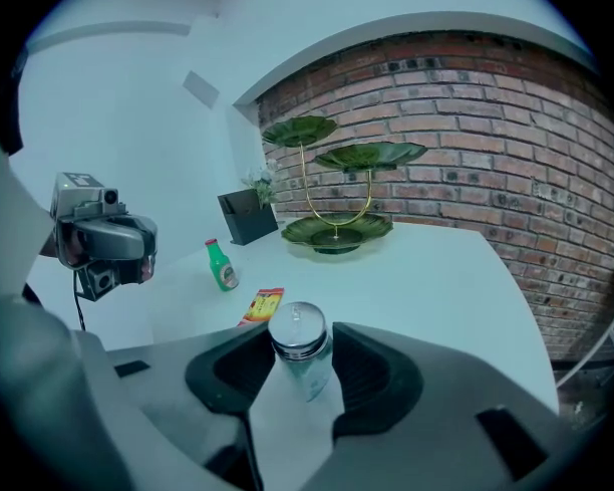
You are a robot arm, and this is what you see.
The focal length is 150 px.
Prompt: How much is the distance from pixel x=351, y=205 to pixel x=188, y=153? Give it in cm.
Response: 86.2 cm

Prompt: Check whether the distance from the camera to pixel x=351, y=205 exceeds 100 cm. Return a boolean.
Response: false

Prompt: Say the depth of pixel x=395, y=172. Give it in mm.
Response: 476 mm

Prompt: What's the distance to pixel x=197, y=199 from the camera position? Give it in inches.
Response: 26.7 in

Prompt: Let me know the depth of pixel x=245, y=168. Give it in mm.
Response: 746 mm

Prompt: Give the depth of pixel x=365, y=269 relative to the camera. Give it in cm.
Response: 25.0 cm

